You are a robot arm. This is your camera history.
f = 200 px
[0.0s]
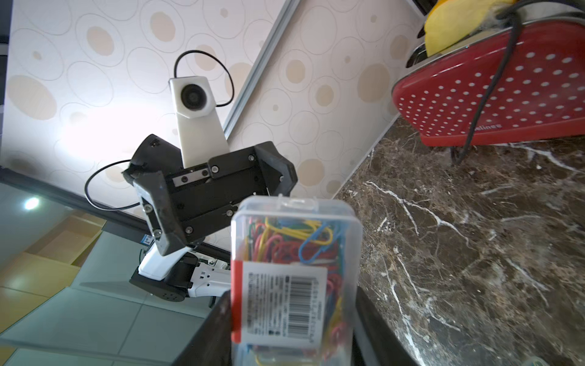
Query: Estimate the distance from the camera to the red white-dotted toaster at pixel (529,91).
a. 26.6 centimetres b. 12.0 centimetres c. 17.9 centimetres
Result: a
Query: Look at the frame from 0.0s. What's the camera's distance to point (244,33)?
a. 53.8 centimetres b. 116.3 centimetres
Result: a
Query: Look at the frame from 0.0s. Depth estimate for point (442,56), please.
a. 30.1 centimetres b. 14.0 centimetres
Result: a
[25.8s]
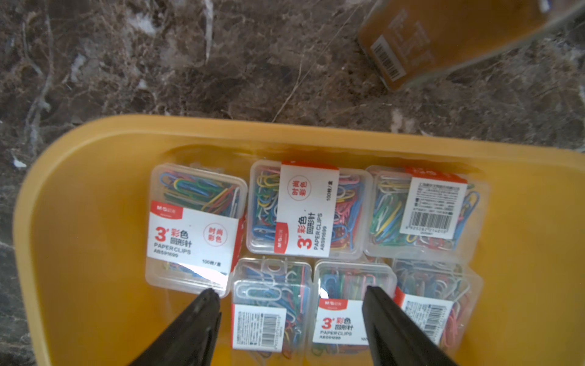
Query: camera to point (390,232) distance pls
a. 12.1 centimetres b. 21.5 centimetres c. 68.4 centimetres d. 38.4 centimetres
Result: a
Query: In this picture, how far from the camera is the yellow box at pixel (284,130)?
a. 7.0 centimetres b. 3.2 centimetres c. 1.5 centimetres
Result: a
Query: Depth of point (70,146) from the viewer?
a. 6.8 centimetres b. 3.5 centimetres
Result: a
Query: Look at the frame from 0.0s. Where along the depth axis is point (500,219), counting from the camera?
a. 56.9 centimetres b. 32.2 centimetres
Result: b
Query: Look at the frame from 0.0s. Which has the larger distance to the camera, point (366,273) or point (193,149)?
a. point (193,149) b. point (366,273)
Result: b
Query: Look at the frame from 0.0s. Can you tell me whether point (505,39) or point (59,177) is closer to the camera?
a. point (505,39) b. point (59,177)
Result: a
